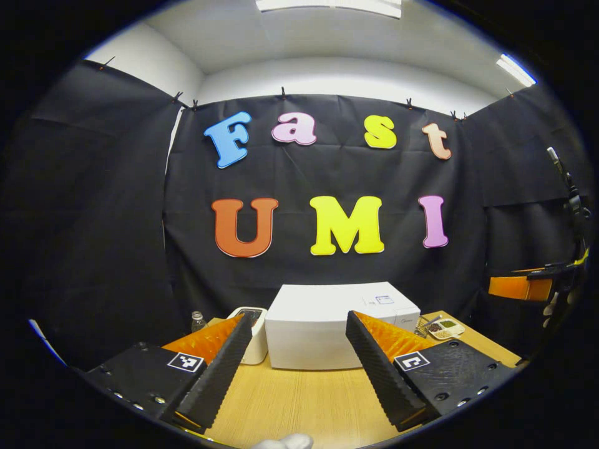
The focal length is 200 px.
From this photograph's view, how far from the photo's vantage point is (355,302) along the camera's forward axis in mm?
480

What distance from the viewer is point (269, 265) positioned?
2.788ft

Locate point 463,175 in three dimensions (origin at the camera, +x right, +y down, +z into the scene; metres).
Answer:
(0.875, -0.304, 0.772)

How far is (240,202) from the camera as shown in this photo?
0.85 m

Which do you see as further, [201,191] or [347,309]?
[201,191]

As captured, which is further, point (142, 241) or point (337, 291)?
point (142, 241)

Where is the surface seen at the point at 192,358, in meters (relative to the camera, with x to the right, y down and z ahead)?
(-0.052, 0.073, 0.064)

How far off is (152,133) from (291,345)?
1096 millimetres

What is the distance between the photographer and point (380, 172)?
862 mm

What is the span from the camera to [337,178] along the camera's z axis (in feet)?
2.83

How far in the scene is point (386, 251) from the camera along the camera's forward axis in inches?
33.96

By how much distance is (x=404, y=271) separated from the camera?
849 millimetres

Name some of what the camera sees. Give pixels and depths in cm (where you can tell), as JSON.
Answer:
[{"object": "wooden table", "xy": [304, 405]}, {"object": "white microwave oven", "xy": [336, 324], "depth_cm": 39.4}, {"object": "small white appliance", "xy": [254, 333]}, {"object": "divided food tray", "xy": [445, 327], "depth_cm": 51.2}, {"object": "clear bottle", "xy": [198, 321]}]

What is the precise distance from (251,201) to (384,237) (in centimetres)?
63.8

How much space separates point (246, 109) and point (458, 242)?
4.521 feet

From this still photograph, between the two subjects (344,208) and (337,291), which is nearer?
(337,291)

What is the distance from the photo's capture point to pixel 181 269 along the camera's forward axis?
808 millimetres

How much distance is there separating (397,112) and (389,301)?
111.2cm
